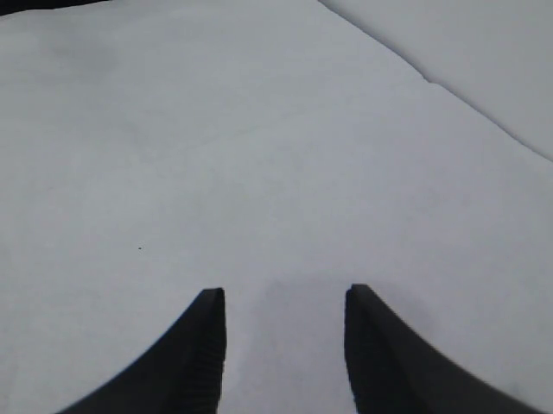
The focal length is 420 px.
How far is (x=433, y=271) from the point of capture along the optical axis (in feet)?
0.852

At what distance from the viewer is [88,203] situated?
28.8 cm

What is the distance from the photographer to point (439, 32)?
0.354m

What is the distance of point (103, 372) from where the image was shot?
213mm

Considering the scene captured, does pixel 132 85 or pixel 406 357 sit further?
pixel 132 85

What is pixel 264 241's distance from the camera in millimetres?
271

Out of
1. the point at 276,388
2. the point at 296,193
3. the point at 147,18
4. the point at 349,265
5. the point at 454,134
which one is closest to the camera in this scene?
the point at 276,388

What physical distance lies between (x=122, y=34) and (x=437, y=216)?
14.20 inches

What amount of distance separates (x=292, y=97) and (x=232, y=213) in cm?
14.1

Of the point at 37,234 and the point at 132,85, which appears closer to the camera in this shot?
the point at 37,234

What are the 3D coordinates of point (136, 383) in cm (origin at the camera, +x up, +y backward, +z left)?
(-3.4, -7.5, 2.5)

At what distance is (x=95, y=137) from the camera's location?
1.095 ft

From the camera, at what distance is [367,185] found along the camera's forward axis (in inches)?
12.13

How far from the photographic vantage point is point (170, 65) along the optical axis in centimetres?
40.7

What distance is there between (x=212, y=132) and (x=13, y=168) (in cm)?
14.4

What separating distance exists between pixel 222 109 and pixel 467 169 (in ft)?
0.660

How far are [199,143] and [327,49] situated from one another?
18.6cm

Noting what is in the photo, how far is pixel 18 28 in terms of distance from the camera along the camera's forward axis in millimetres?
447

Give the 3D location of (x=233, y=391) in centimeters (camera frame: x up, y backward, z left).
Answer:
(-9.9, -20.9, 2.3)

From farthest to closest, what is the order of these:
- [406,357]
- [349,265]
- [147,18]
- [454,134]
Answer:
[147,18] → [454,134] → [349,265] → [406,357]

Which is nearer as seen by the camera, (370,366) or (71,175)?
(370,366)

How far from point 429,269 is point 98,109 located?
0.285 metres

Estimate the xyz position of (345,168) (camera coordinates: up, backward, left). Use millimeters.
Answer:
(15, -319, -48)
